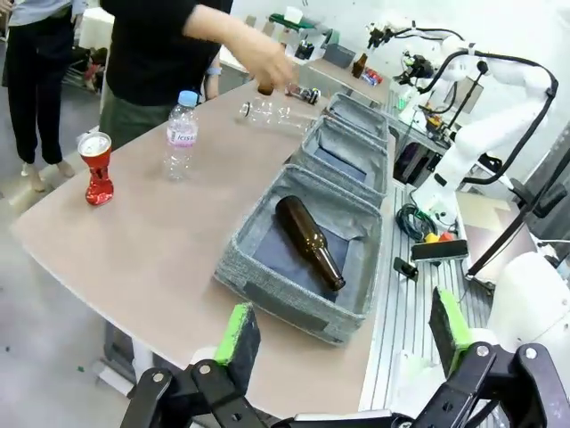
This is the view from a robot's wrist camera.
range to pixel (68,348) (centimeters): 100.8
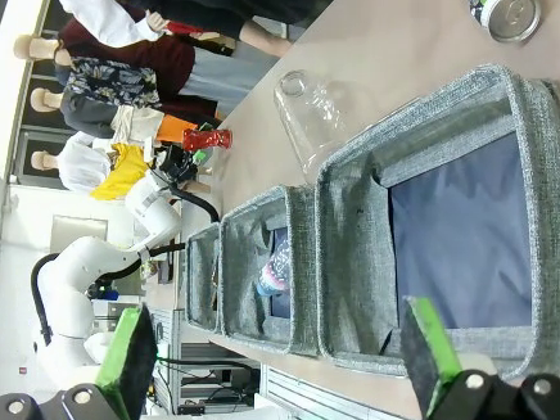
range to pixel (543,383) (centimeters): 9.3
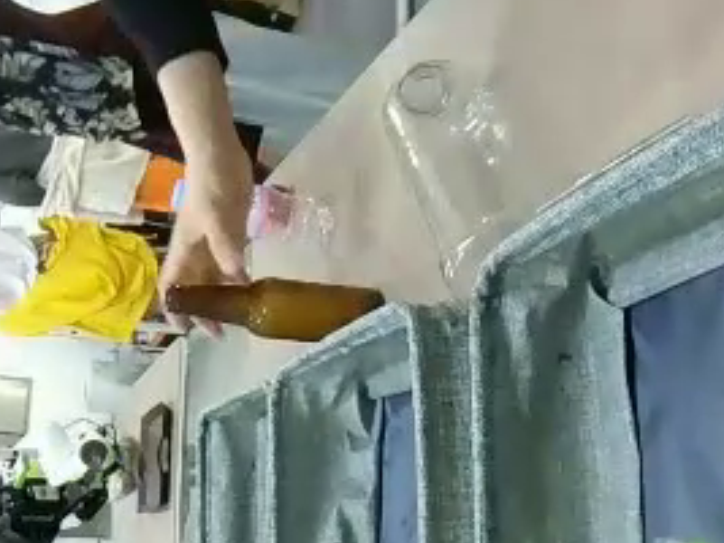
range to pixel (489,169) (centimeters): 71.6
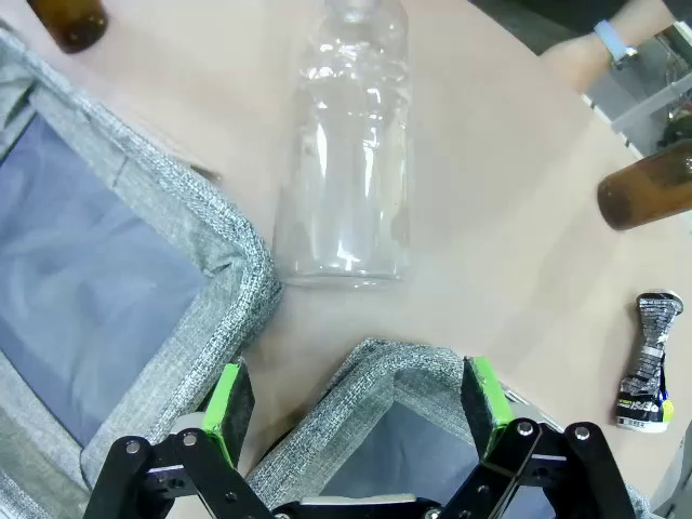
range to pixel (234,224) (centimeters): 16.8
